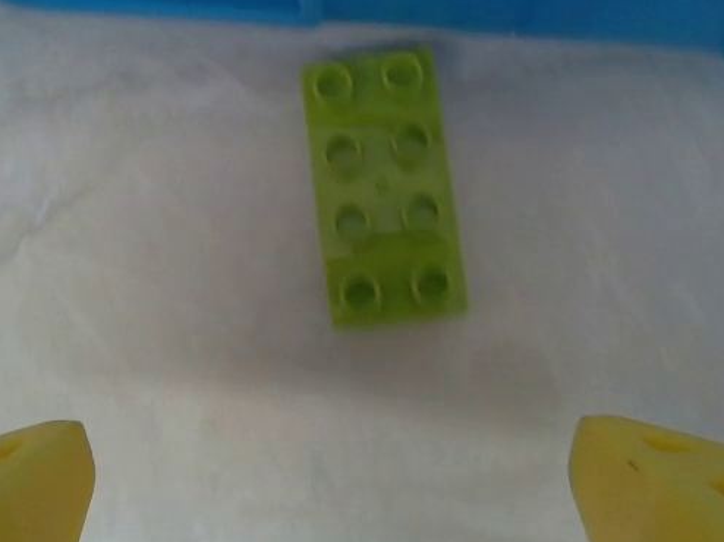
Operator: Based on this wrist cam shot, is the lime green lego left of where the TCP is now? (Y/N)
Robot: N.
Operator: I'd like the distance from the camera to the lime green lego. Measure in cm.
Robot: 13.3 cm.
